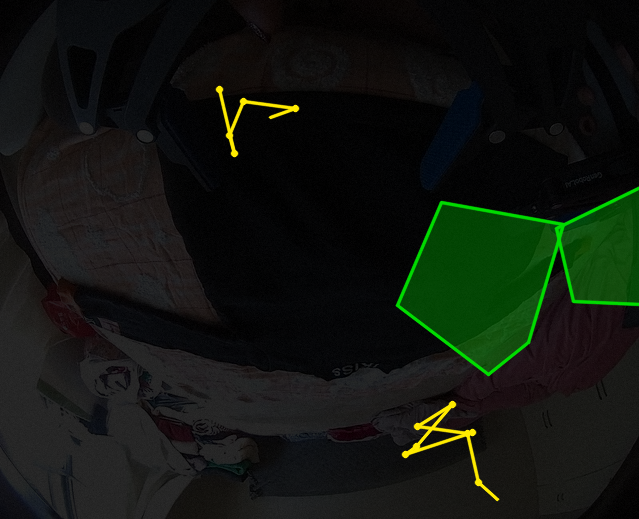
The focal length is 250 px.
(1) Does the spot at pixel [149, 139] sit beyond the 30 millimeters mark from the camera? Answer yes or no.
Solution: Yes
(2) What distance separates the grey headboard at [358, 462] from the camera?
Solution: 1476 millimeters
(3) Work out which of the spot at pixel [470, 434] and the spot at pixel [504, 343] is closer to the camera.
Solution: The spot at pixel [504, 343]
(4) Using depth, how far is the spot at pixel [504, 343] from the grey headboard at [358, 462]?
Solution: 1674 millimeters
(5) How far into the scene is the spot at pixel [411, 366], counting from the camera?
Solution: 497 millimeters
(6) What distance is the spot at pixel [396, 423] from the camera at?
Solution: 1014 millimeters
